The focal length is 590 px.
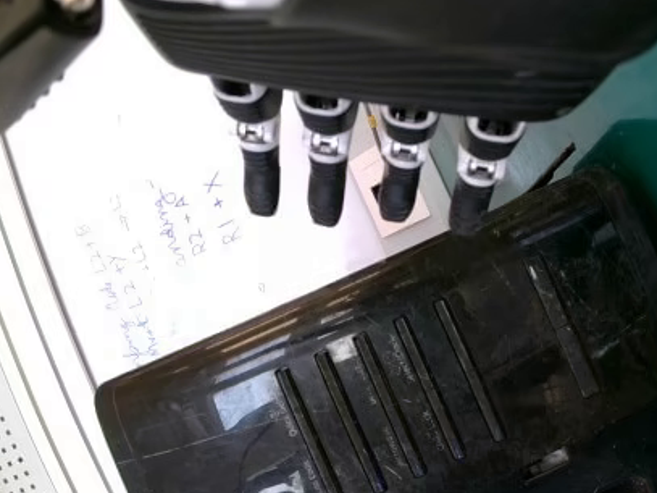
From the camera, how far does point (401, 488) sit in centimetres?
22.6

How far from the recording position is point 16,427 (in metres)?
0.809

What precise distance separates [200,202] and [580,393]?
0.664 metres

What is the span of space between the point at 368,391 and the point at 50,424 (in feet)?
2.458

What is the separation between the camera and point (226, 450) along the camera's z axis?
23.3 cm

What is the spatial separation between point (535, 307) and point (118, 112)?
750 millimetres

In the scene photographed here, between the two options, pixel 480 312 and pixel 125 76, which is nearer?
pixel 480 312

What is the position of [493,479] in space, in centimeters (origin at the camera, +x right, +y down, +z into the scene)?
(6.6, 9.5, 22.4)

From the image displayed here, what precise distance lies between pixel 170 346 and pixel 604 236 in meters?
0.683

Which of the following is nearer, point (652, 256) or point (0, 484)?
point (652, 256)

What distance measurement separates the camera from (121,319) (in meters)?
0.817

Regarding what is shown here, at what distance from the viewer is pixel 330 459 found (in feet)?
0.753

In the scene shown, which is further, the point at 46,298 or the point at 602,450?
the point at 46,298

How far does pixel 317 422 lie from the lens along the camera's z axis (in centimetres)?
23.2

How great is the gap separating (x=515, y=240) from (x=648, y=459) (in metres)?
0.122

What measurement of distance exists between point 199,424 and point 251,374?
0.031 m

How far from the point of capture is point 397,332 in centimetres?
23.7

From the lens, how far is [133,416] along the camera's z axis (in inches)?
9.34

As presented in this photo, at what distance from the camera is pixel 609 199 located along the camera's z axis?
9.55 inches

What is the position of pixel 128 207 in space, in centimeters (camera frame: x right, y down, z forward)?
(-28.8, -5.4, 82.3)

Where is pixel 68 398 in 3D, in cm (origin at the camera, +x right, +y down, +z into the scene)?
(-38.5, 22.6, 81.0)
